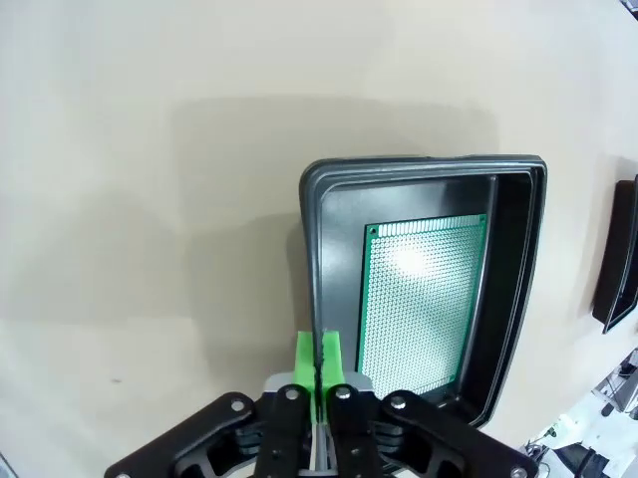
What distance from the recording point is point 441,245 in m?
0.180

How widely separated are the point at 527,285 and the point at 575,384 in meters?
0.388

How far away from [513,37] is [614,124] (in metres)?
0.193

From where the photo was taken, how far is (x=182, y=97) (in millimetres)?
135

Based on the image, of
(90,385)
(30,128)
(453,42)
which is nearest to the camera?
(30,128)

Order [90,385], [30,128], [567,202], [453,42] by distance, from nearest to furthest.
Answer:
1. [30,128]
2. [90,385]
3. [453,42]
4. [567,202]

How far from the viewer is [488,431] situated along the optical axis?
0.321 meters

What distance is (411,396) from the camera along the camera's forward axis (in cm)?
11.2

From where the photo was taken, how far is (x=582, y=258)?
0.296m

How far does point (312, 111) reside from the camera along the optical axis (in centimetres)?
15.9

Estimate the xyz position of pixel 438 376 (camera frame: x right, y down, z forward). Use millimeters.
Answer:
(78, 88, 216)

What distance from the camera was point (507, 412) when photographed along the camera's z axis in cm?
32.5

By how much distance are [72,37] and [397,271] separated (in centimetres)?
18.8

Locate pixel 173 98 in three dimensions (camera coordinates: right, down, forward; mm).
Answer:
(-61, -61, 134)

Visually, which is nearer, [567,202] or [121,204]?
[121,204]

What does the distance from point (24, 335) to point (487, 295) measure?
0.856 ft

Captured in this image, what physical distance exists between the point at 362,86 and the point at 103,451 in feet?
0.839

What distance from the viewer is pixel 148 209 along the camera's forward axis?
143mm

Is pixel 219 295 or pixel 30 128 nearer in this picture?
pixel 30 128

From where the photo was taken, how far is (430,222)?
17.3 centimetres

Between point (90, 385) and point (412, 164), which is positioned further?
point (90, 385)

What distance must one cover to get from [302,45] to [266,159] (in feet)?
0.185

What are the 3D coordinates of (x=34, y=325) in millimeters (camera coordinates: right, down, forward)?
(-140, 40, 133)
